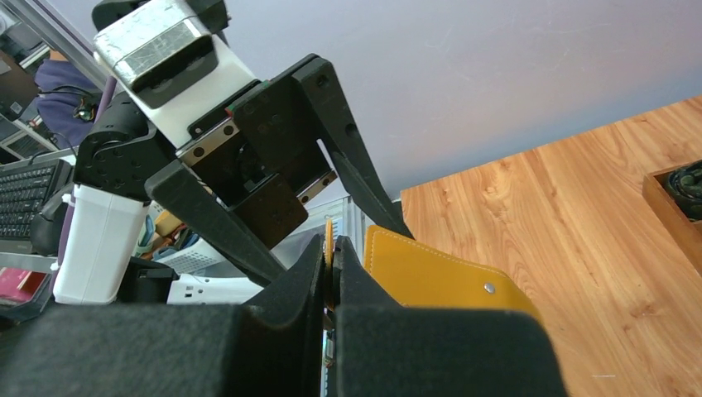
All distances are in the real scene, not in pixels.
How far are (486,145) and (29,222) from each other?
0.765 m

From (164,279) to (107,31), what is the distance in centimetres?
36.7

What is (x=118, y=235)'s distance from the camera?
12.27 inches

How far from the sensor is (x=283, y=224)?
0.242m

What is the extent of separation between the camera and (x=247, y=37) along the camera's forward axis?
54.1cm

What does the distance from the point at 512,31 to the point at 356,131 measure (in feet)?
1.504

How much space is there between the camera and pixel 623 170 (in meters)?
0.548

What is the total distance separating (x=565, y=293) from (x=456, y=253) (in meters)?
0.164

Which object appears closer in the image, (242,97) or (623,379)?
(242,97)

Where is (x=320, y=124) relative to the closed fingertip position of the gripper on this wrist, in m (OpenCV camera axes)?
(-0.009, -0.061, 0.054)

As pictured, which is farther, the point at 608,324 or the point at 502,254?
the point at 502,254

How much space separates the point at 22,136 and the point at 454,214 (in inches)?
162.24

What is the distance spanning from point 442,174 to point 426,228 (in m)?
0.148

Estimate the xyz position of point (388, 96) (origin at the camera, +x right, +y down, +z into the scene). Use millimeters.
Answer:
(71, -173, 614)

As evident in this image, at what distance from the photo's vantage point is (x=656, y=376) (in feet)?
1.263

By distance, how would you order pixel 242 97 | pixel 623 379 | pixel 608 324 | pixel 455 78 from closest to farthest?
1. pixel 242 97
2. pixel 623 379
3. pixel 608 324
4. pixel 455 78

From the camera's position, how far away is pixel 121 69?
14.3 centimetres

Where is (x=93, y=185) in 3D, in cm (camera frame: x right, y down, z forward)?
(-19.6, -0.8, 27.2)

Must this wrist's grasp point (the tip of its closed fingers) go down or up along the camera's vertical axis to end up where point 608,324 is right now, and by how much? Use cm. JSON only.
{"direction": "down", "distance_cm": 13.8}

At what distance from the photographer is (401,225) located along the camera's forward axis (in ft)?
0.693

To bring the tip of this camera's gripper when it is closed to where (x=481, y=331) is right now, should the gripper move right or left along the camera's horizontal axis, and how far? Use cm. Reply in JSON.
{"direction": "right", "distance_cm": 1.8}

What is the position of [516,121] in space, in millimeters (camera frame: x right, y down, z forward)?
(307, -137, 643)

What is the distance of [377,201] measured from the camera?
8.18 inches

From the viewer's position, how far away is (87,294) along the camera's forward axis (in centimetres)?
36.4

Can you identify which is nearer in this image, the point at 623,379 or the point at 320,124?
the point at 320,124

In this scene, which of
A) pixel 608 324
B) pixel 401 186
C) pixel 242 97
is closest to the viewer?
pixel 242 97

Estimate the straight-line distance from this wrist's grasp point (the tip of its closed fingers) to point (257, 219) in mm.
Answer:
92
